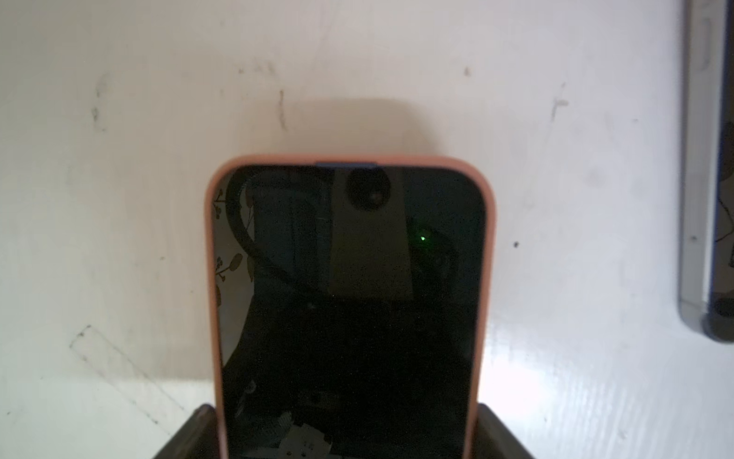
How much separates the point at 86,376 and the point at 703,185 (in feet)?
0.671

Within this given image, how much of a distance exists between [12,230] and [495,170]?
153mm

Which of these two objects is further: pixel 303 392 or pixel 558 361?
pixel 558 361

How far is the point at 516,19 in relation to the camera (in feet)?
0.294

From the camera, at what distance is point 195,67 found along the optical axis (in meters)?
0.088

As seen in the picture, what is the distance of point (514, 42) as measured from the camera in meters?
0.090

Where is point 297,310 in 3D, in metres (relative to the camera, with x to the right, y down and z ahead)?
(-0.019, 0.020, 0.080)

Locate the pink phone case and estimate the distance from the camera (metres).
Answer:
(212,256), 0.077 metres

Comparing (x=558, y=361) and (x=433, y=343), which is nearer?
(x=433, y=343)

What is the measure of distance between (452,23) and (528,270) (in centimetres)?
7.2

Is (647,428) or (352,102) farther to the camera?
(647,428)

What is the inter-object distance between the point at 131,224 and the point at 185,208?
19mm

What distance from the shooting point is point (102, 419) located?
10.5cm

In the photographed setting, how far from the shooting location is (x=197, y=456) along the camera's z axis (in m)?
0.073

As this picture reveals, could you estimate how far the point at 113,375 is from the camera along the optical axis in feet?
0.335

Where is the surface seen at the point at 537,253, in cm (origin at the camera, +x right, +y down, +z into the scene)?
(5.3, 0.7, 10.2)

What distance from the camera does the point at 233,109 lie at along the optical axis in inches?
3.54

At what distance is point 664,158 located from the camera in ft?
0.324
